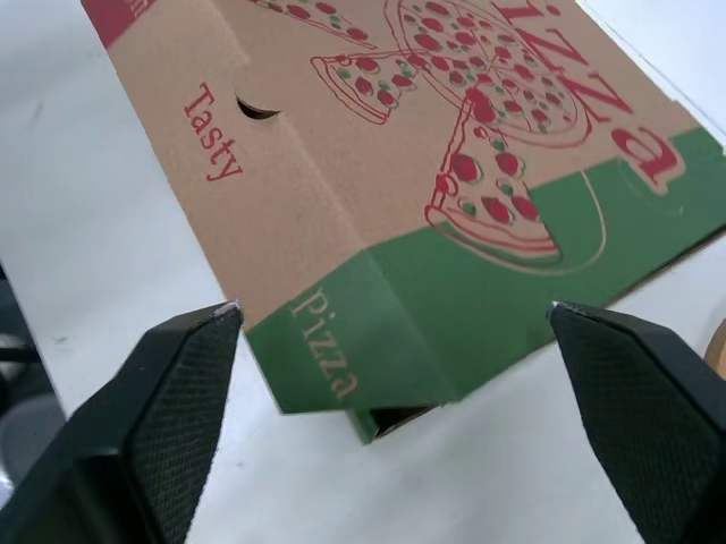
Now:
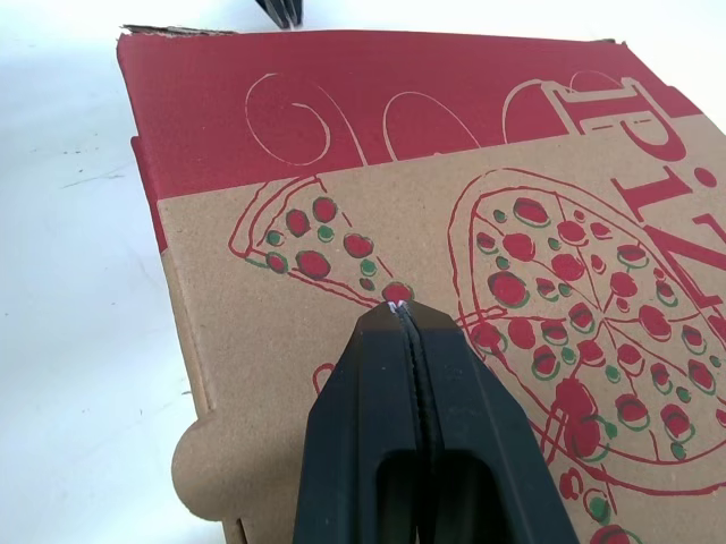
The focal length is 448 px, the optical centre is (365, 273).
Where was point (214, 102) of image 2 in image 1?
out of view
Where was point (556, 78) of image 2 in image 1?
out of view
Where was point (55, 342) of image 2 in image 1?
[123, 181]
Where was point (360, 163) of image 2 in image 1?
out of view
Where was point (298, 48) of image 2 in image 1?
out of view
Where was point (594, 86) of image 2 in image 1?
out of view
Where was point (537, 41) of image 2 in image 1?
out of view
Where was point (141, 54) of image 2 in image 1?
out of view
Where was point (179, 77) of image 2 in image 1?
out of view
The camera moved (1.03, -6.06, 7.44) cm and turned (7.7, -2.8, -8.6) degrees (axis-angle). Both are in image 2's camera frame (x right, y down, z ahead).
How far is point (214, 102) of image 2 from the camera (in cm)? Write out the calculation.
Match in image 1: out of view, so can't triangulate
Depth by eye ~ 12.0 cm
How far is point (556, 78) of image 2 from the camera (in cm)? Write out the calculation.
Match in image 1: out of view, so can't triangulate
Depth by eye ~ 16.4 cm
